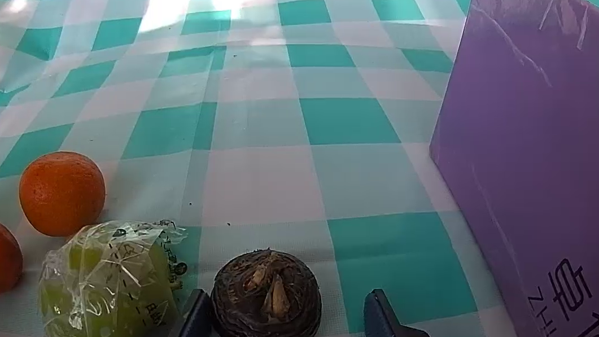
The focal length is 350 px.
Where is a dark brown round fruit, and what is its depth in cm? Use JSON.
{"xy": [265, 295], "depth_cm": 10.6}
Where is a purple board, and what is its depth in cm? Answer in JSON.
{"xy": [585, 157], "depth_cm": 7.1}
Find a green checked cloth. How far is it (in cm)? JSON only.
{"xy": [250, 65], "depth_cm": 27.5}
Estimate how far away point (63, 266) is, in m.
0.096
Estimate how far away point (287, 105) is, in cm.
22.9
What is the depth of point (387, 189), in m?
0.174
